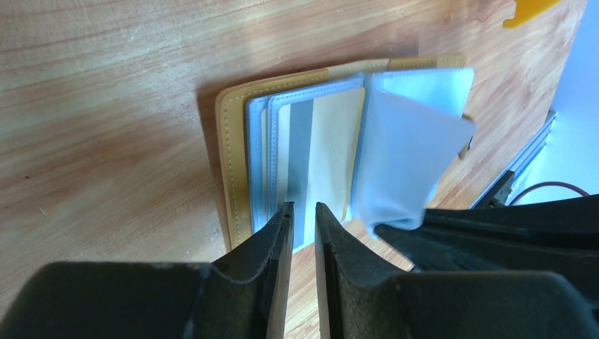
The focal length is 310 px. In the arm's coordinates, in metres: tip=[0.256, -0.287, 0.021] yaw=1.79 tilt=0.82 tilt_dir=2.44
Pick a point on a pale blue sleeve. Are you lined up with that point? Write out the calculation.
Pale blue sleeve: pixel (406, 159)
Where the gripper would land, going straight down: (297, 205)
Error right in the picture ≈ 0.043 m
Error up in the picture ≈ 0.023 m
Picture right, in the arm's axes = (cos(yaw), sin(yaw)) = (cos(1.79), sin(1.79)) = (-0.217, 0.976)
Picture up, in the arm's axes = (-sin(yaw), cos(yaw)) = (-0.976, -0.217)
Move = error right × picture right + error up × picture up = 0.043 × (-0.217, 0.976) + 0.023 × (-0.976, -0.217) = (-0.032, 0.037) m
Goal = tip + move = (0.256, -0.287) + (-0.032, 0.037) = (0.224, -0.250) m
Length of the move = √((-0.032)² + 0.037²) = 0.049 m
Lined up (within 0.02 m)? 0.049 ≥ 0.02, so no
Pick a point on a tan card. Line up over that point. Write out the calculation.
Tan card: pixel (328, 152)
Where the gripper would land, going straight down: (297, 205)
Error right in the picture ≈ 0.016 m
Error up in the picture ≈ 0.025 m
Picture right, in the arm's axes = (cos(yaw), sin(yaw)) = (cos(1.79), sin(1.79)) = (-0.217, 0.976)
Picture up, in the arm's axes = (-sin(yaw), cos(yaw)) = (-0.976, -0.217)
Move = error right × picture right + error up × picture up = 0.016 × (-0.217, 0.976) + 0.025 × (-0.976, -0.217) = (-0.028, 0.010) m
Goal = tip + move = (0.256, -0.287) + (-0.028, 0.010) = (0.228, -0.277) m
Length of the move = √((-0.028)² + 0.010²) = 0.030 m
Lined up before the move (within 0.02 m)? 0.030 ≥ 0.02, so no
